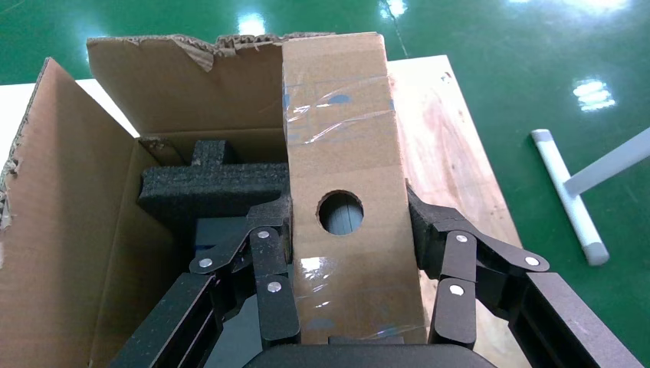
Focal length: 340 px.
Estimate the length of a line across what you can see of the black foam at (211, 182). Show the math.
Actual size ≈ 9.9 cm
Endpoints: (194, 151), (230, 216)
Size in pixels = √((230 − 194)² + (216 − 151)²) = 74 px
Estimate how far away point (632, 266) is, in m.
1.248
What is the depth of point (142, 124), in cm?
41.3
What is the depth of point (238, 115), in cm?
41.2
